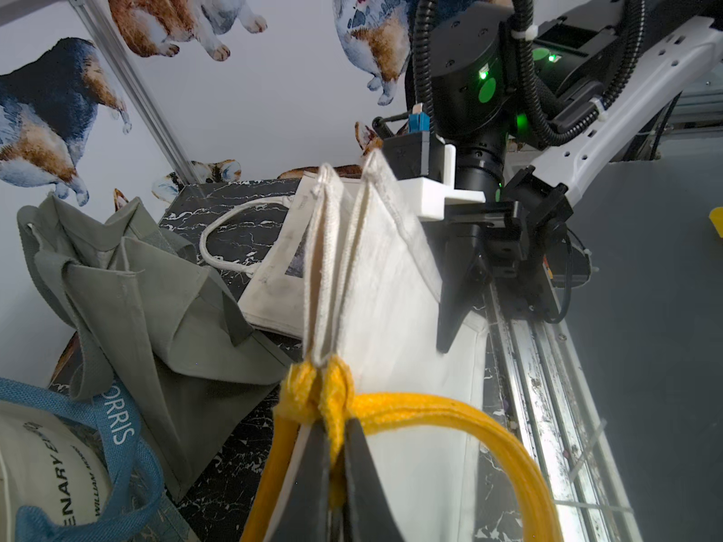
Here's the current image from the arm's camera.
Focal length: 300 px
**Please determine how far apart the surface at (259,25) and the surface at (336,488) are.
(A) 0.705 m
(B) 1.482 m**
A

**Along the camera's viewing axis, how much farther is the surface at (259,25) than the surface at (675,358)?
(A) 0.138 m
(B) 0.300 m
(C) 0.063 m**
A

**How far from the camera would you say the surface at (260,156) is?
(A) 0.345 m
(B) 0.509 m
(C) 0.750 m**
C

